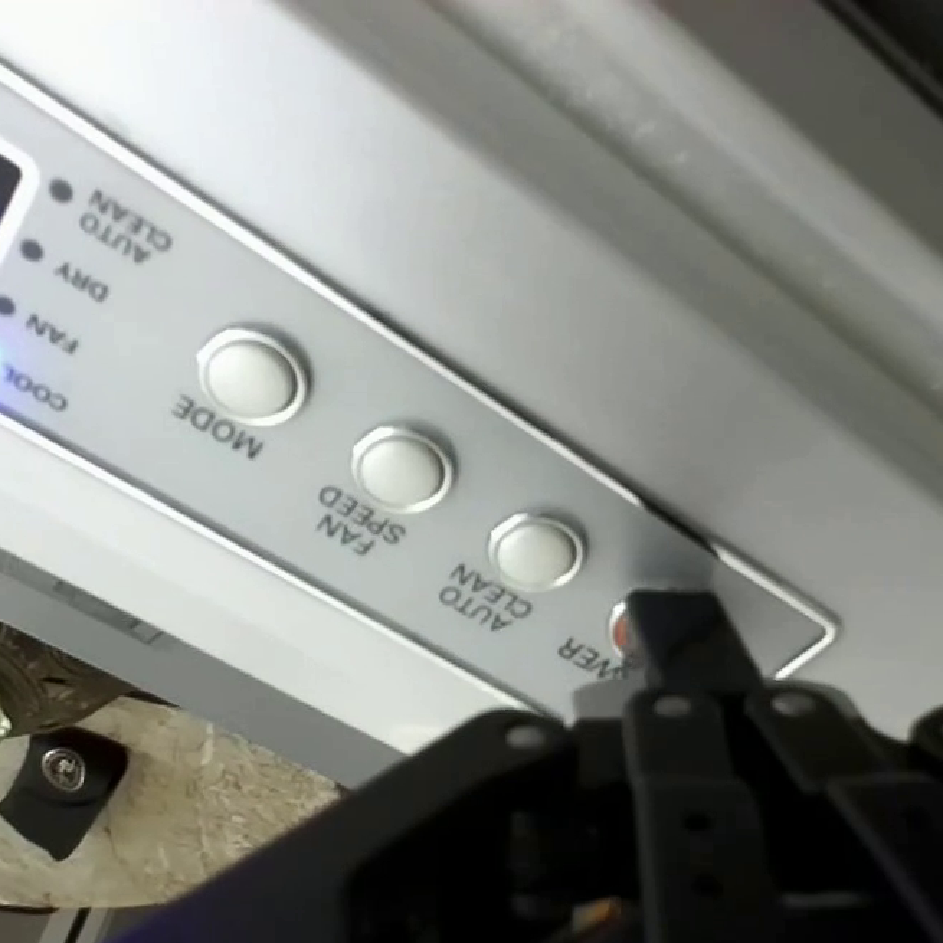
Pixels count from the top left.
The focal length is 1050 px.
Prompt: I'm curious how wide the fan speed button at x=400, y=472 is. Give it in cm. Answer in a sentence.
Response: The physical width of the fan speed button at x=400, y=472 comes out to 1.6 cm.

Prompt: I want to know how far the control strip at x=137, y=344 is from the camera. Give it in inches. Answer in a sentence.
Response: From where the picture was taken, the control strip at x=137, y=344 is about 6.1 in away.

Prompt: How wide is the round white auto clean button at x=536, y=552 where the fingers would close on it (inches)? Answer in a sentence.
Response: The round white auto clean button at x=536, y=552 is roughly 0.6 in across.

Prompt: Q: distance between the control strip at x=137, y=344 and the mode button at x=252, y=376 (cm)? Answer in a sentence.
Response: Between the control strip at x=137, y=344 and the mode button at x=252, y=376, the distance is 1.8 cm.

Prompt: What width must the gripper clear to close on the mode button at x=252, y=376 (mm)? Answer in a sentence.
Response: The real-world width of the mode button at x=252, y=376 is close to 16 mm.

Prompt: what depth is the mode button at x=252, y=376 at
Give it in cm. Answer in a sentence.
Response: The mode button at x=252, y=376 has a depth from the camera of 15.6 cm.

